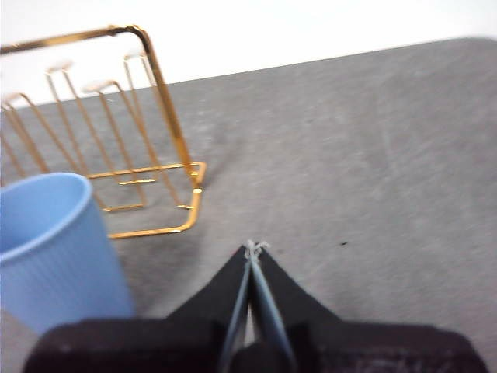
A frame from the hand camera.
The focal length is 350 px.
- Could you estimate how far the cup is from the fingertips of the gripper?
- I estimate 0.123 m.
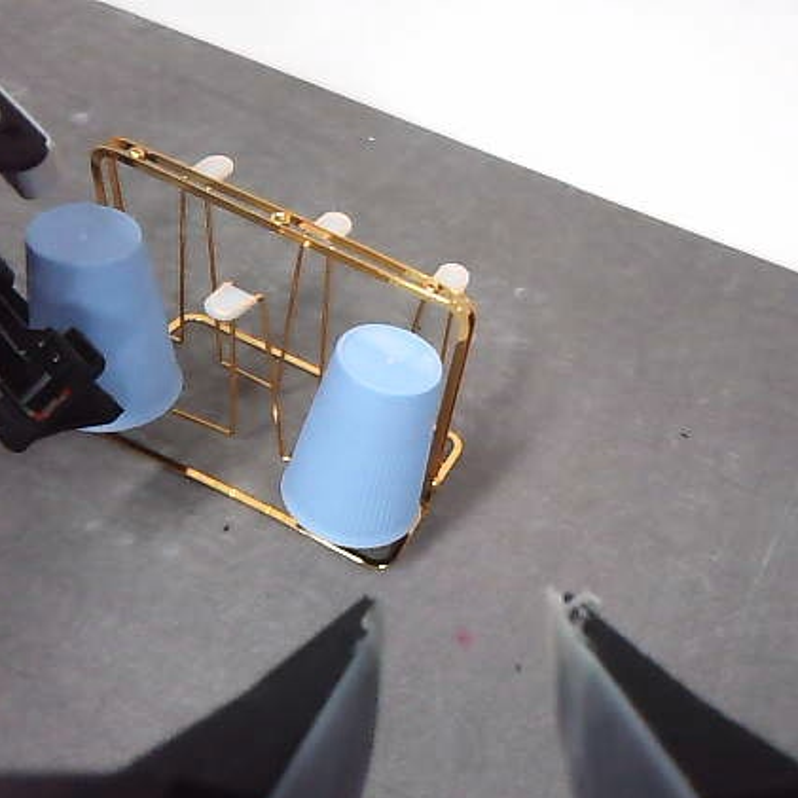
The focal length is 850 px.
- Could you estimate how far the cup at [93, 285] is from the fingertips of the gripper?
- I estimate 0.372 m.
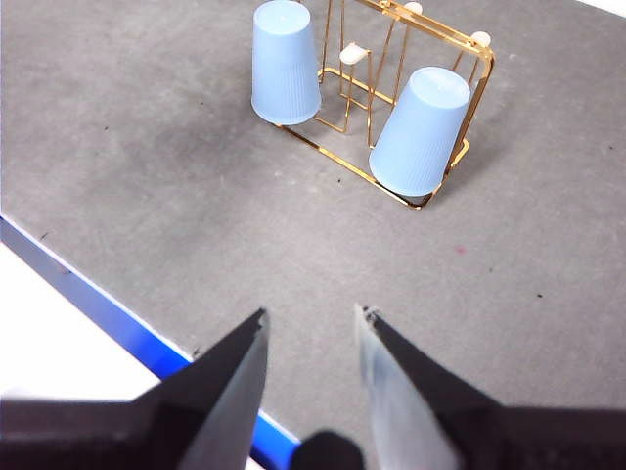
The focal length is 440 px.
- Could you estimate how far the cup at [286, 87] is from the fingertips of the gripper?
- I estimate 0.376 m.
